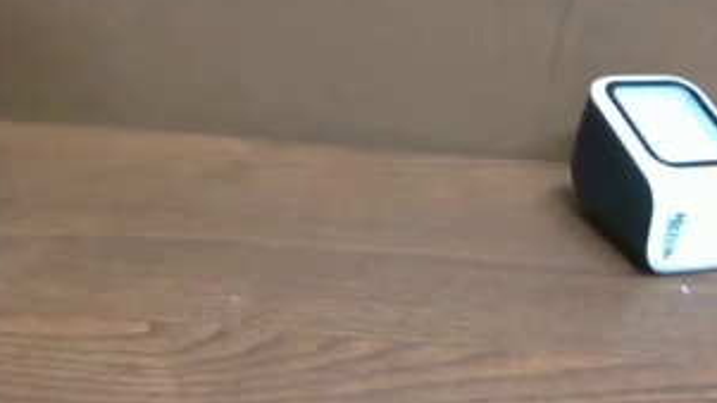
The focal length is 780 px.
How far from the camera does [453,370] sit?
15.25 inches

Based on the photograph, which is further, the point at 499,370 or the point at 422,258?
the point at 422,258

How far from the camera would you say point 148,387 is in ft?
1.159

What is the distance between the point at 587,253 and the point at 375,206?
5.65 inches

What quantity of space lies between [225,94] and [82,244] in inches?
8.08

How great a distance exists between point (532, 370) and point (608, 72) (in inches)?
11.89

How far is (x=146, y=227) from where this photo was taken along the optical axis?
1.589 ft

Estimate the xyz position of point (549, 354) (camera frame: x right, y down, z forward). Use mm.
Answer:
(99, 80, 407)

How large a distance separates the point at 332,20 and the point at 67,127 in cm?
22.6

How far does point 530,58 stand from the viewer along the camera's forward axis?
1.985ft

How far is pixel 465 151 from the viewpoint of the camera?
0.638 meters

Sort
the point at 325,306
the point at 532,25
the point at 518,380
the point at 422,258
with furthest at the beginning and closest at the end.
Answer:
the point at 532,25 > the point at 422,258 > the point at 325,306 > the point at 518,380

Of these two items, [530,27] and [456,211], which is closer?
[456,211]

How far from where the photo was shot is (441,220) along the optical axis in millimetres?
528

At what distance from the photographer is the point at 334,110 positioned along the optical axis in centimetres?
62.6

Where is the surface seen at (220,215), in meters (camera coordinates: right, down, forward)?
(-0.091, 0.010, 0.506)

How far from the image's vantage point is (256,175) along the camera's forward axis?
567 millimetres

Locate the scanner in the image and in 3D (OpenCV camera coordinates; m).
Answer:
(672, 175), at (0.188, -0.015, 0.475)
